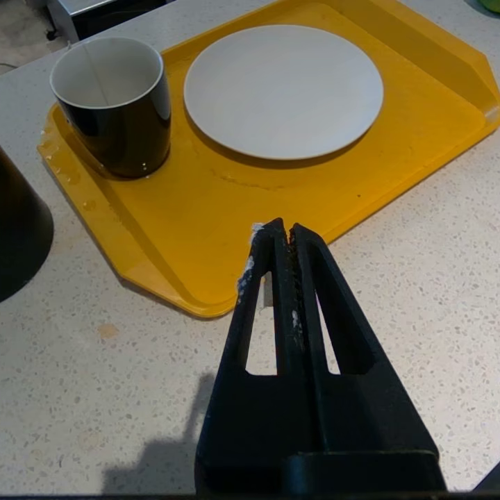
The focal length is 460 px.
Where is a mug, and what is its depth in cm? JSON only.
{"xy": [107, 75], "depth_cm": 41.2}
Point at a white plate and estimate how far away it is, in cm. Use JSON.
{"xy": [283, 87], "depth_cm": 49.2}
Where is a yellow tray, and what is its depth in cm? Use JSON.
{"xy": [169, 221], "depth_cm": 41.7}
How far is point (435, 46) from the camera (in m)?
0.50
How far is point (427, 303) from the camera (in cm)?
37.2
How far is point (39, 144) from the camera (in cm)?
42.2
